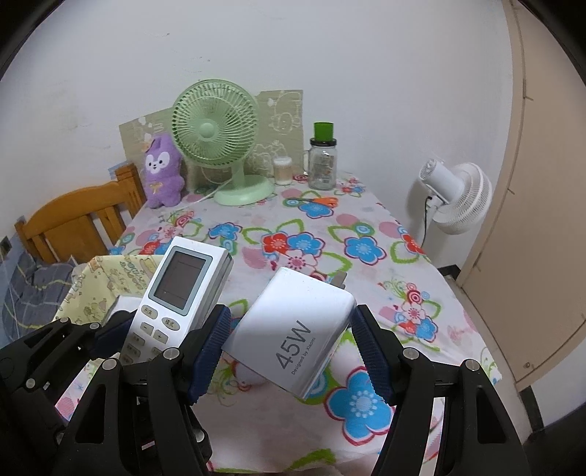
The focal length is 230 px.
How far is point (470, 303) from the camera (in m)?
1.08
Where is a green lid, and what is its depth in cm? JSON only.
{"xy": [323, 131], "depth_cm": 51.1}
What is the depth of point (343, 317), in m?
0.10
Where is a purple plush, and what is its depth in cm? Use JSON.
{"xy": [161, 172], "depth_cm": 53.7}
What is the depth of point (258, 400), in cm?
21.4
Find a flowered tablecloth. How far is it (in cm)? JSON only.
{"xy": [311, 238], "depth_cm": 43.9}
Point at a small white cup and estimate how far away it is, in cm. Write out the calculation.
Location: (283, 170)
Endpoints: (282, 156), (284, 185)
Size in the image = sqrt((284 - 282)**2 + (185 - 156)**2) = 29 px
Actual size ~ 8.6 cm
Distance = focal length * actual size / size in the image = 230 * 8.6 / 29 = 68.2 cm
